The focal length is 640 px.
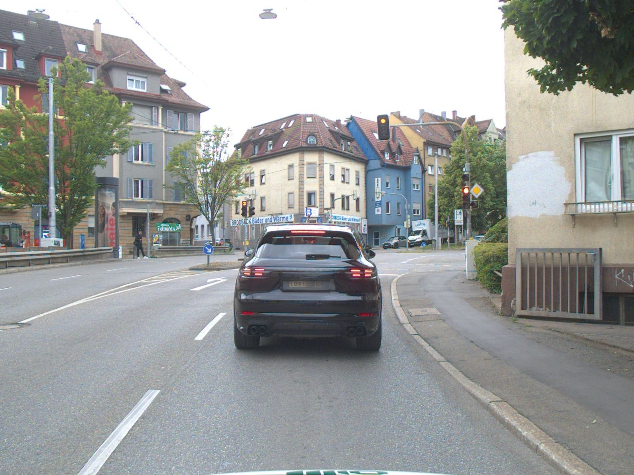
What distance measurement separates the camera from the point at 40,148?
113ft

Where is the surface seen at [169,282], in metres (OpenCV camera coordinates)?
(-4.44, 1.28, 19.19)

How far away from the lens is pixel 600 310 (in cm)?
1038

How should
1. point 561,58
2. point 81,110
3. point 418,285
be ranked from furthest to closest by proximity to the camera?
point 81,110 → point 418,285 → point 561,58

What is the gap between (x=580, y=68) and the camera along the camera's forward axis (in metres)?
6.71

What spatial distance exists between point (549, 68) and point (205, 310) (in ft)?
26.0

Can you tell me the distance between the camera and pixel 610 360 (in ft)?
23.1

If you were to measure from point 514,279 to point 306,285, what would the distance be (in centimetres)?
502

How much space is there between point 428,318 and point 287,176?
6542cm

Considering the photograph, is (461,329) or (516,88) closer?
(461,329)

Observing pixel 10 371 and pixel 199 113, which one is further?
pixel 199 113

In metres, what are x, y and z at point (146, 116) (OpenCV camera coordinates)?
(-15.97, -10.83, 59.50)

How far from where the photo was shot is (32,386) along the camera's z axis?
6.45 meters

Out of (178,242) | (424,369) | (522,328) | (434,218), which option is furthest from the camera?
(434,218)

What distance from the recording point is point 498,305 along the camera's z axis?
39.2 feet

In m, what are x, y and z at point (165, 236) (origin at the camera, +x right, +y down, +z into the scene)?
(-14.54, -0.10, 61.23)

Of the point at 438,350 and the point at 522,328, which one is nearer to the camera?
the point at 438,350

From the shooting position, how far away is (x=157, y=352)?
8.25 meters

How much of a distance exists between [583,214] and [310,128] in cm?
6718

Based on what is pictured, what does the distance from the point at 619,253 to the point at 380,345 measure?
473 cm

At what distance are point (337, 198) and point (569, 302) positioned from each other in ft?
202

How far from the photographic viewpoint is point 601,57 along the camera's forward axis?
632cm

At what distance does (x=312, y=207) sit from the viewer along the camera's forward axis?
243 feet
